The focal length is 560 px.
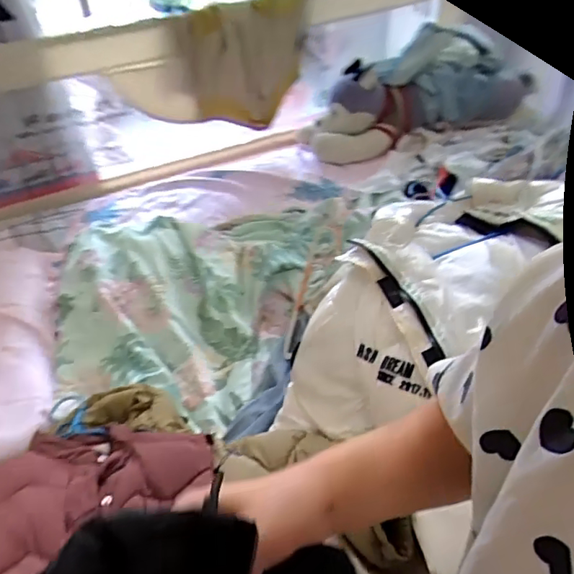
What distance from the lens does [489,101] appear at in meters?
1.530

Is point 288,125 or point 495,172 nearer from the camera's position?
point 495,172

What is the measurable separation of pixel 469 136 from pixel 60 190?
1176 mm

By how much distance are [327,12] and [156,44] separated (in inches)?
18.00

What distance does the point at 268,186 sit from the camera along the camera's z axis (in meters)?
1.593

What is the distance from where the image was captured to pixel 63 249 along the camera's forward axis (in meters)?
1.487

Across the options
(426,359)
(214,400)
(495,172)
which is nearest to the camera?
(426,359)

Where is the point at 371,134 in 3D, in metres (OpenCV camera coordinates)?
(0.246, -0.447, 1.639)

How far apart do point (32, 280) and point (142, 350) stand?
1.232 ft

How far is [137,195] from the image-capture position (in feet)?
5.499

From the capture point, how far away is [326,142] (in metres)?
1.628

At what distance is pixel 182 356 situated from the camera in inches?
46.63

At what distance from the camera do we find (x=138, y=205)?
164.4 centimetres

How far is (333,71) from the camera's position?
5.464ft

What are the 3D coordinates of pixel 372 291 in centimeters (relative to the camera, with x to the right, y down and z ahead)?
(12.7, 0.7, 82.8)

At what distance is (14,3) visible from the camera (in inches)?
47.65

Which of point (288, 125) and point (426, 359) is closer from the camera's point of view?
point (426, 359)

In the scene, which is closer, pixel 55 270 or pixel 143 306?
pixel 143 306

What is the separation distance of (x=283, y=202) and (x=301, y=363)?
0.767 metres

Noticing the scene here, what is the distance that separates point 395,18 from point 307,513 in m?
1.607

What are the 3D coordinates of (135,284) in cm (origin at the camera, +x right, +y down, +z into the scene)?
(-36.3, -0.6, 134.3)

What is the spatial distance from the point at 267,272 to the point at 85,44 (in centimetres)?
73.1

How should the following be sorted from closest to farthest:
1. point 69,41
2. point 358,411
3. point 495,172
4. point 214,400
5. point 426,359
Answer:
point 426,359, point 358,411, point 214,400, point 495,172, point 69,41
